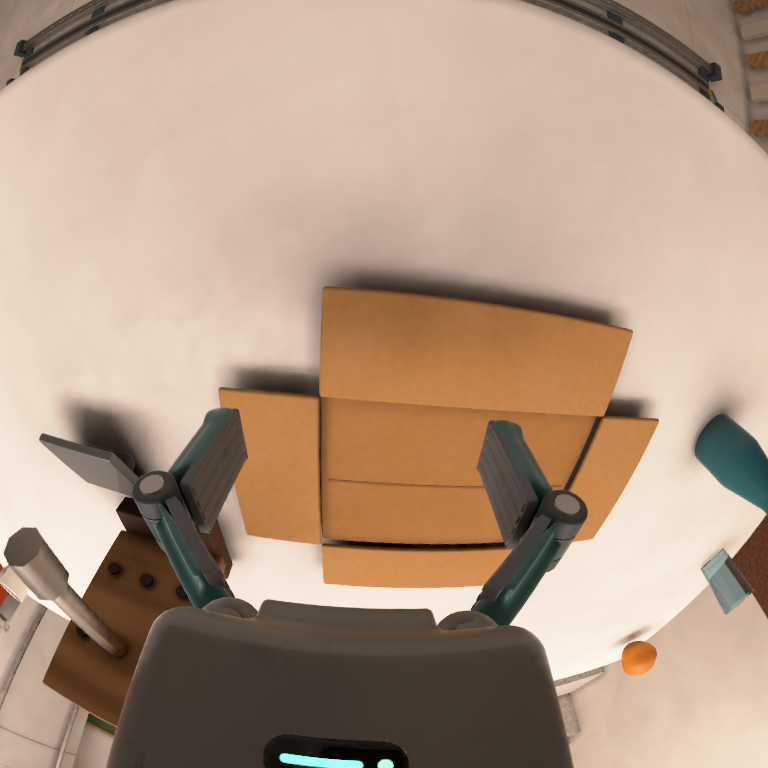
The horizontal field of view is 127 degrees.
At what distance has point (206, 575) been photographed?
0.064 metres

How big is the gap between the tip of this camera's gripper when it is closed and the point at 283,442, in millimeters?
82

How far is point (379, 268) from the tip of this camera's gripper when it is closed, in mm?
90

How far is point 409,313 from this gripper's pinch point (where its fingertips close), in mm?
67

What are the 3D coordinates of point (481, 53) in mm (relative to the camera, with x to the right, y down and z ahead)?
(51, -172, 117)

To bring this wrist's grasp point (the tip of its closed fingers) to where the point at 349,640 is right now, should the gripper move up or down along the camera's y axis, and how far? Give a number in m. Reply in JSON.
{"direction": "down", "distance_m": 0.019}

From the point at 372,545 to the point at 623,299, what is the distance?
263 mm

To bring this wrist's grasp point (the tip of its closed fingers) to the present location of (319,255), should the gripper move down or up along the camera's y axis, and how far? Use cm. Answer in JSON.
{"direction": "up", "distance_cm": 8.8}

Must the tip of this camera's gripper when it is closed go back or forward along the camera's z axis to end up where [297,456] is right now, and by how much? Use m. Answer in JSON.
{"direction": "forward", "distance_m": 0.068}

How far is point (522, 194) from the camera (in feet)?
0.503

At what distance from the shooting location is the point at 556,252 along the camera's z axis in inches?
6.56

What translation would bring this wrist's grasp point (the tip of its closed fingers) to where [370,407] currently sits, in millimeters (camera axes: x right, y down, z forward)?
(1, -9, 61)

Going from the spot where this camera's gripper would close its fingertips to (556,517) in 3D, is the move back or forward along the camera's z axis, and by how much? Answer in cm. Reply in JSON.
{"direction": "back", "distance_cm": 5.1}

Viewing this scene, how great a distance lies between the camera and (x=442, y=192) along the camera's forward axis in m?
0.154

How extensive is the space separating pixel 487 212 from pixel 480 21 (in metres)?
0.117

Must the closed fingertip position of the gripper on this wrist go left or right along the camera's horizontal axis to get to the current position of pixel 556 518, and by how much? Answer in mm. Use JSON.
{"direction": "right", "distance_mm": 57}

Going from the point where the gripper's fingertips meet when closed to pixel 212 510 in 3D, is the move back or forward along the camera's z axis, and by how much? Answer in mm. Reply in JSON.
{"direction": "back", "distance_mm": 32}

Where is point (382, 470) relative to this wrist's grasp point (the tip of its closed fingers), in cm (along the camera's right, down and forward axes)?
(0.8, 3.3, 8.2)

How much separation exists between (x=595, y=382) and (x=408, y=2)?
0.244 meters

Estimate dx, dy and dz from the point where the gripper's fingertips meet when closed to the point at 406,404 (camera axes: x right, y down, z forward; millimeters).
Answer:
(21, -10, 61)
